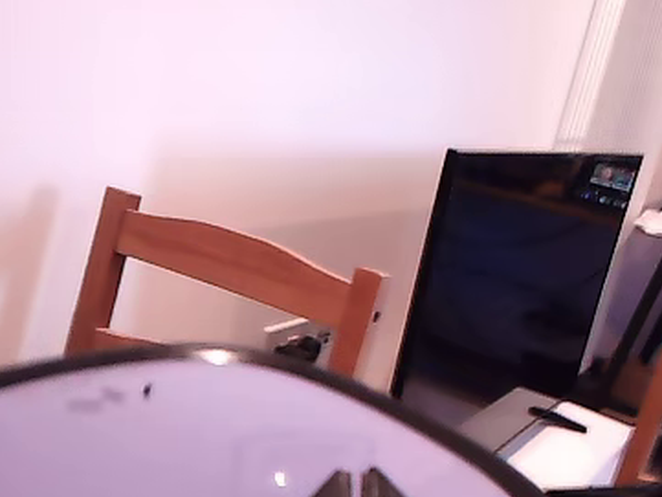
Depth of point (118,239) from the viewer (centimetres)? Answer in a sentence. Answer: I'd say 82.9 cm.
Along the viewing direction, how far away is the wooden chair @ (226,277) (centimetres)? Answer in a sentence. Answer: That's 79.0 cm.
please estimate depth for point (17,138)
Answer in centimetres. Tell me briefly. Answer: 81.3 cm, roughly.
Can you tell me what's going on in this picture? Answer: A wooden chair stands behind a rounded, dark-rimmed pale surface, with a large dark glossy panel and a pale wall beyond it.
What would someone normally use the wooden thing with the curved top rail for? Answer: Sitting on
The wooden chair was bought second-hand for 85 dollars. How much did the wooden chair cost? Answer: 85 dollars
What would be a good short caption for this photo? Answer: Wooden chair beside a dark glossy panel
